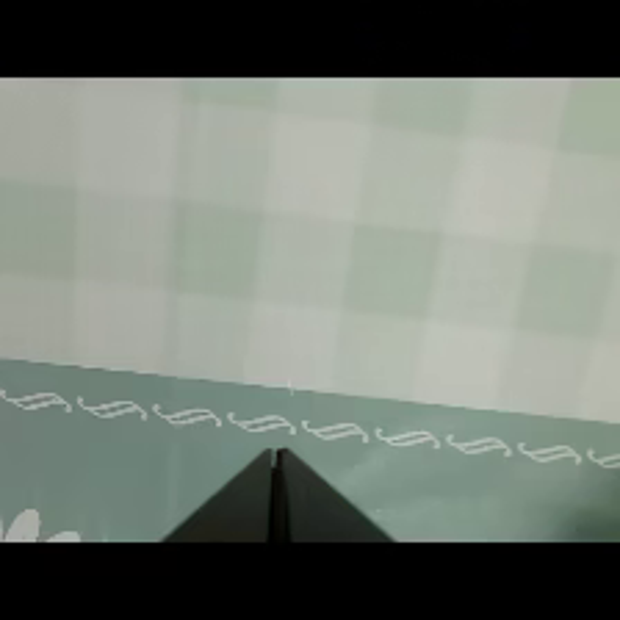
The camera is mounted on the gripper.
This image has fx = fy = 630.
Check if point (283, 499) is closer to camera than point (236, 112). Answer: Yes
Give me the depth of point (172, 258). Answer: 11.2 in
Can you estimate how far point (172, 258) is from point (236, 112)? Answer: 2.7 in
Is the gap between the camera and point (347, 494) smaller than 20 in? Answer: Yes
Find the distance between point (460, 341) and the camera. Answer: 11.8 in
